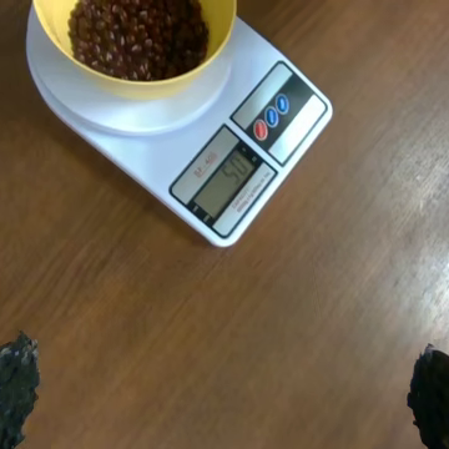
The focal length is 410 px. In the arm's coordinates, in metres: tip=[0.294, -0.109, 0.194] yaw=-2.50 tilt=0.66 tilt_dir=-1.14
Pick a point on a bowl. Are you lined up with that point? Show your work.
Bowl: at (144, 87)
Going straight down, the gripper lands at: (184, 322)
Gap right in the picture ≈ -0.032 m
Gap up in the picture ≈ 0.140 m
Picture right, in the arm's axes = (cos(yaw), sin(yaw)) = (cos(-2.50), sin(-2.50)) = (-0.801, -0.598)
Picture up, in the arm's axes = (-sin(yaw), cos(yaw)) = (0.598, -0.801)
Move = gap right · picture right + gap up · picture up = -0.032 · (-0.801, -0.598) + 0.140 · (0.598, -0.801) = (0.109, -0.093) m
New position = tip + move = (0.294, -0.109) + (0.109, -0.093) = (0.403, -0.202) m
Distance to move = √(0.109² + (-0.093)²) = 0.143 m
Lined up (within 0.02 m)? 0.143 ≥ 0.02, so no
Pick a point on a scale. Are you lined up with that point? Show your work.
Scale: at (210, 144)
Going straight down, the gripper lands at: (184, 322)
Gap right in the picture ≈ 0.014 m
Gap up in the picture ≈ 0.129 m
Picture right, in the arm's axes = (cos(yaw), sin(yaw)) = (cos(-2.50), sin(-2.50)) = (-0.801, -0.598)
Picture up, in the arm's axes = (-sin(yaw), cos(yaw)) = (0.598, -0.801)
Move = gap right · picture right + gap up · picture up = 0.014 · (-0.801, -0.598) + 0.129 · (0.598, -0.801) = (0.066, -0.112) m
New position = tip + move = (0.294, -0.109) + (0.066, -0.112) = (0.360, -0.221) m
Distance to move = √(0.066² + (-0.112)²) = 0.130 m
Lined up (within 0.02 m)? 0.130 ≥ 0.02, so no
